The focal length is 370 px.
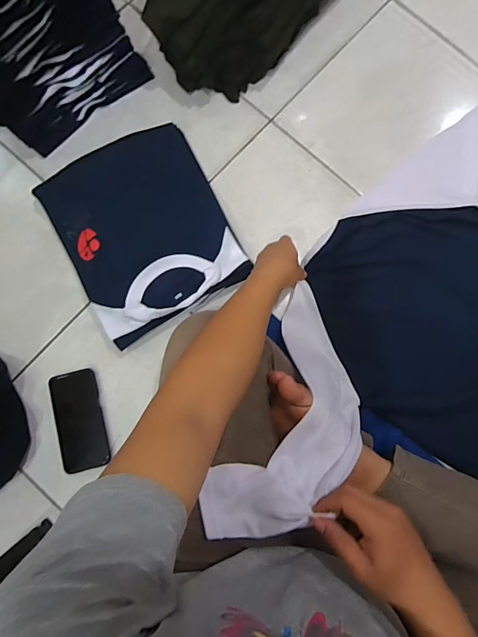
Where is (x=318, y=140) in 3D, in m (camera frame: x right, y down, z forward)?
(0.165, -0.370, 0.767)

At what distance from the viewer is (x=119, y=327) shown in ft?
2.071

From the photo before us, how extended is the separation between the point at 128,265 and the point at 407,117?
2.089 ft

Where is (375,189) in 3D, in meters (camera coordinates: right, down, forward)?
(0.275, -0.259, 0.743)

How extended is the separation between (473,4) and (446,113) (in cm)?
31.2

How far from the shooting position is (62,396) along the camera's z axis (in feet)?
2.142

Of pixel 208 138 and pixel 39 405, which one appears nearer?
pixel 39 405

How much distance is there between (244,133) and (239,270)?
31.6cm

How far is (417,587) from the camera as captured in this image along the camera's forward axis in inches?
14.03

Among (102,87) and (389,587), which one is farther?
(102,87)

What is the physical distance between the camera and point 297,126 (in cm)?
76.5

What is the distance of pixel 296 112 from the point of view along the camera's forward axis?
2.515 feet

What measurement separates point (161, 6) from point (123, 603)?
2.810 ft

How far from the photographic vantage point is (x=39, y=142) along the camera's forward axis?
71.3 centimetres

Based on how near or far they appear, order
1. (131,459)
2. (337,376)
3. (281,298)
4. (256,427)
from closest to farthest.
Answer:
1. (131,459)
2. (256,427)
3. (337,376)
4. (281,298)

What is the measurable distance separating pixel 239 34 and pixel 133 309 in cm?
53.2

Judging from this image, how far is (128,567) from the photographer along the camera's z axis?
25.3 cm

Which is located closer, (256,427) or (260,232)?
(256,427)

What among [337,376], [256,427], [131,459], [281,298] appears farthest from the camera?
[281,298]

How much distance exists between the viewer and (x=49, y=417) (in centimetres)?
64.8

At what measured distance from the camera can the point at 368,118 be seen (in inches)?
30.19

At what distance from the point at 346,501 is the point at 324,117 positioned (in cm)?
72.5

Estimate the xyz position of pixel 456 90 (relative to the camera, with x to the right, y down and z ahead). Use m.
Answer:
(0.454, -0.476, 0.773)
